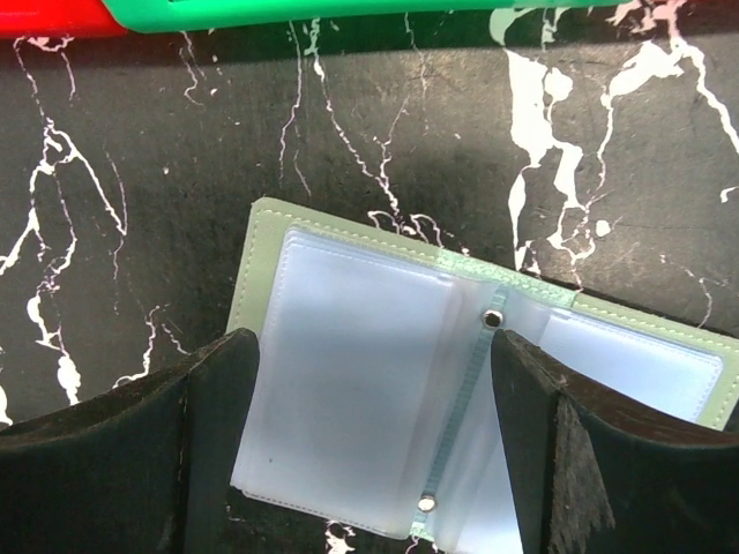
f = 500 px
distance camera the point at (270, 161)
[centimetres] 15.6
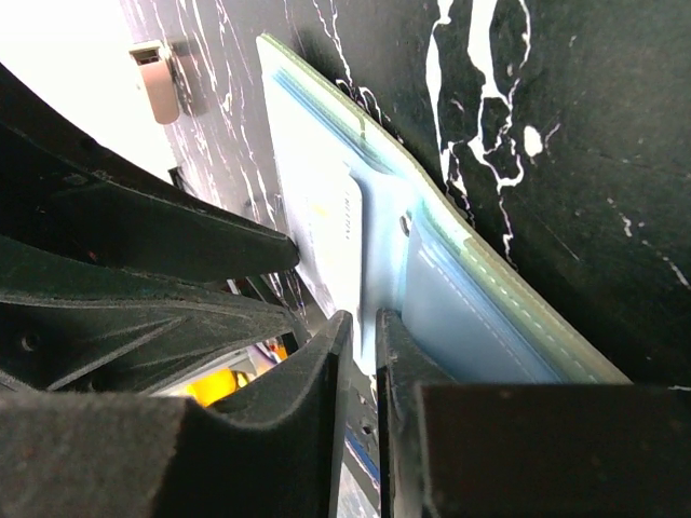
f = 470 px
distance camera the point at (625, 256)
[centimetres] 6.5
